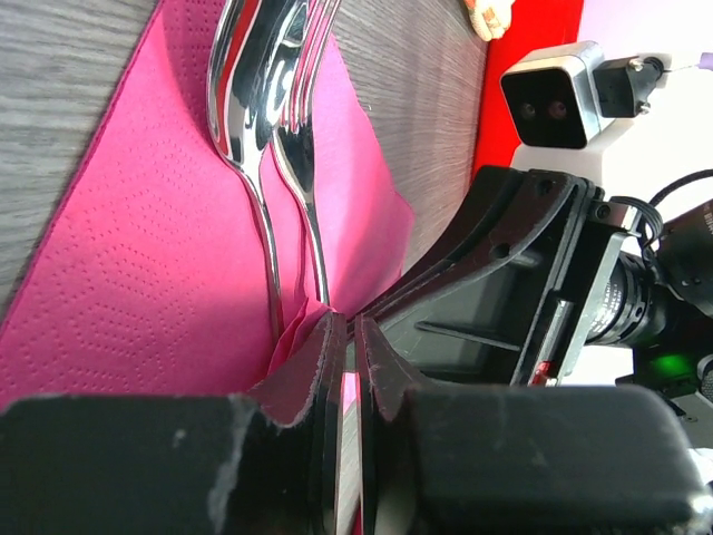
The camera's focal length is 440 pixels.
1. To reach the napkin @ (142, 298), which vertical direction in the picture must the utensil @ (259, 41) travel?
down
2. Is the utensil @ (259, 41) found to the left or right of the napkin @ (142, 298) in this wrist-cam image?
right
